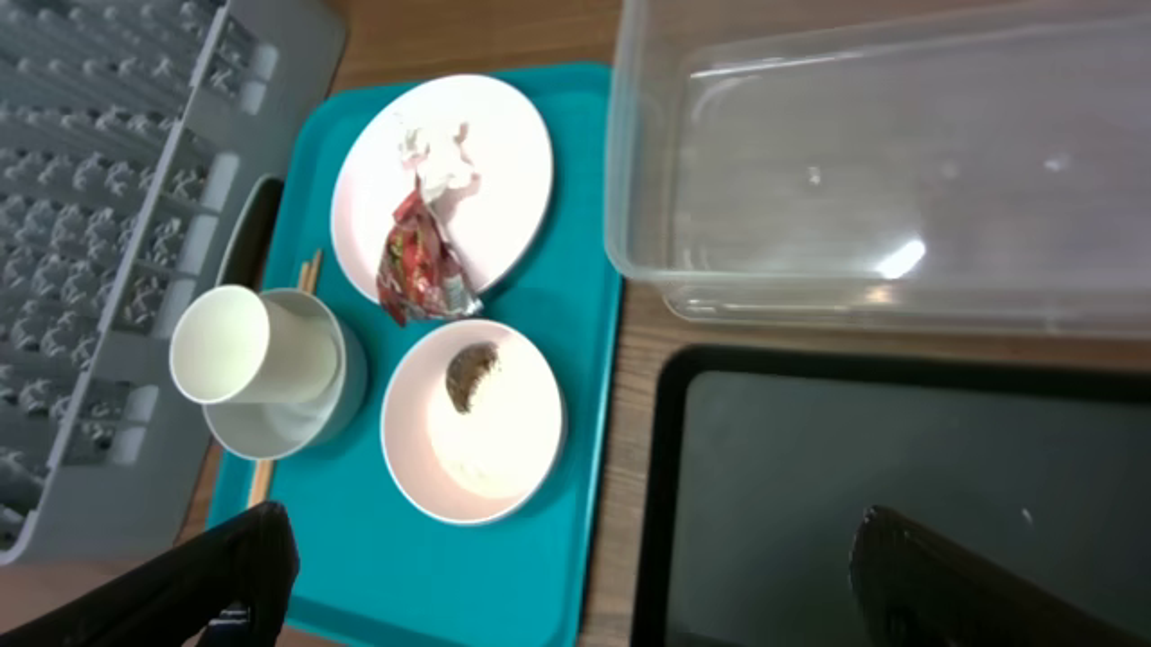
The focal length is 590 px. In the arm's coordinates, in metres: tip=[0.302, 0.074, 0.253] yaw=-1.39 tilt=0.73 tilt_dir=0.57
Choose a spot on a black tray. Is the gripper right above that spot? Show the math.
Black tray: pixel (1000, 450)
Spot straight below the gripper: (718, 484)
Error right in the image ≈ 0.141 m
Error up in the image ≈ 0.018 m
Image right, in the arm's axes = (cos(yaw), sin(yaw)) = (cos(-1.39), sin(-1.39)) = (0.180, -0.984)
Image up, in the arm's axes = (-sin(yaw), cos(yaw)) = (0.984, 0.180)
Move = error right × image right + error up × image up = 0.141 × (0.180, -0.984) + 0.018 × (0.984, 0.180) = (0.043, -0.136) m
Target = tip + move = (0.302, 0.074) + (0.043, -0.136) = (0.345, -0.062) m
Length of the move = √(0.043² + (-0.136)²) = 0.143 m
Lined up (within 0.02 m)? 0.143 ≥ 0.02, so no
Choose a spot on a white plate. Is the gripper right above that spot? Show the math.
White plate: pixel (493, 223)
Spot straight below the gripper: (718, 484)
Error right in the image ≈ -0.146 m
Error up in the image ≈ 0.177 m
Image right, in the arm's axes = (cos(yaw), sin(yaw)) = (cos(-1.39), sin(-1.39)) = (0.180, -0.984)
Image up, in the arm's axes = (-sin(yaw), cos(yaw)) = (0.984, 0.180)
Move = error right × image right + error up × image up = -0.146 × (0.180, -0.984) + 0.177 × (0.984, 0.180) = (0.148, 0.176) m
Target = tip + move = (0.302, 0.074) + (0.148, 0.176) = (0.450, 0.250) m
Length of the move = √(0.148² + 0.176²) = 0.230 m
Lined up (within 0.02 m)? 0.230 ≥ 0.02, so no
